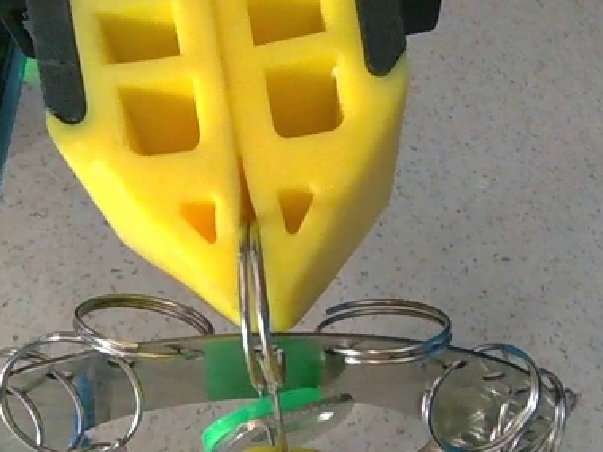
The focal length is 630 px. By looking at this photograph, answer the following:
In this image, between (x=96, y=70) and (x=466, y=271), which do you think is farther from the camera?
(x=466, y=271)

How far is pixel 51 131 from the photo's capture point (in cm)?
8.5

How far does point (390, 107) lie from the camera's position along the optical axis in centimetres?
8.7

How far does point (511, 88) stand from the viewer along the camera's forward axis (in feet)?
1.538

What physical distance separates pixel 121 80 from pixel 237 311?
0.036 m

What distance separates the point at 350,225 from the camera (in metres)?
0.091

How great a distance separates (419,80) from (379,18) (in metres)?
0.385

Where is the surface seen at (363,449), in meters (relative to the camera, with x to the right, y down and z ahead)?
(0.030, 0.108, 0.299)

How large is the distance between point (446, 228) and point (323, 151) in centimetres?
31.1

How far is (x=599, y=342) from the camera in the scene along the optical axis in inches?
13.96

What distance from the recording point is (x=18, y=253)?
0.329 meters

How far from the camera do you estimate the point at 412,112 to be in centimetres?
43.9

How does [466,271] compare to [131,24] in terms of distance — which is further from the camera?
[466,271]

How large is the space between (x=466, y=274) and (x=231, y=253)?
30.4 centimetres

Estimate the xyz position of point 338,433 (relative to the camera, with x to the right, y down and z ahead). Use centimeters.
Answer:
(1.8, 10.1, 30.1)

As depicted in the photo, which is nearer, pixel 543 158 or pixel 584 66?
pixel 543 158

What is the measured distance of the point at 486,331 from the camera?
13.68 inches
